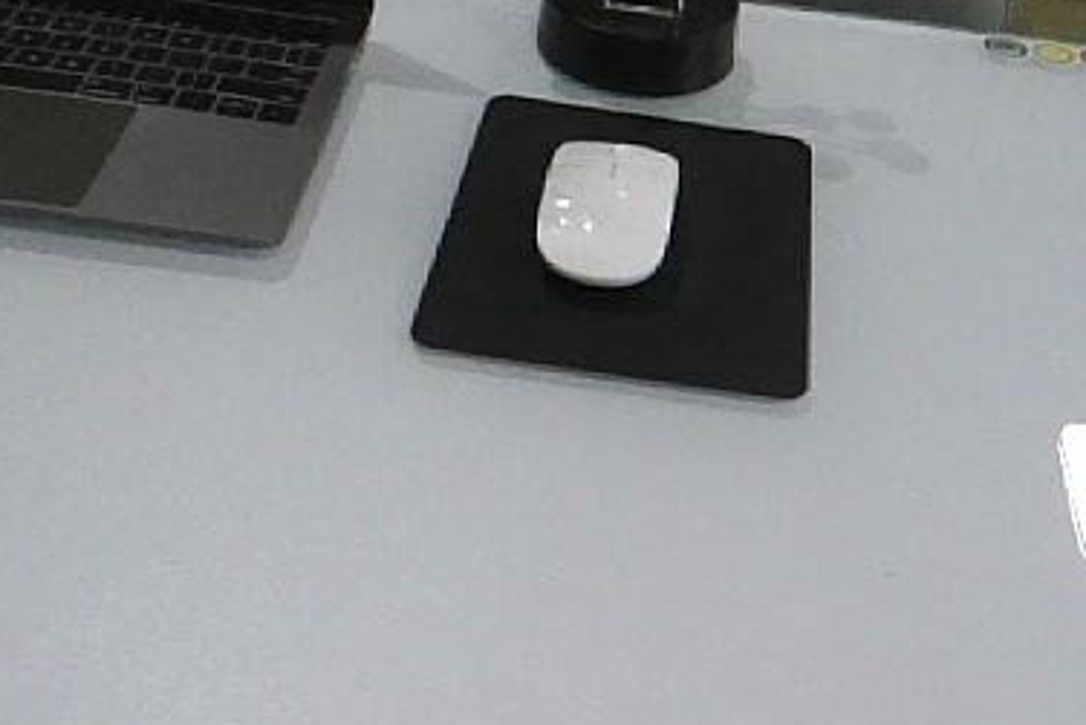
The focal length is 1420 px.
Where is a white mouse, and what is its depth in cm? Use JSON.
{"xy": [607, 209], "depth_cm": 61.6}
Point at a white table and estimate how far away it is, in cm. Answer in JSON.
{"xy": [662, 613], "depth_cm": 48.6}
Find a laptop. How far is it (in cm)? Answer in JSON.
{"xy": [41, 62], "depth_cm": 67.1}
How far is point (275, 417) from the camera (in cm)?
53.5
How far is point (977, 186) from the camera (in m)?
0.708
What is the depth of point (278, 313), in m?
0.578
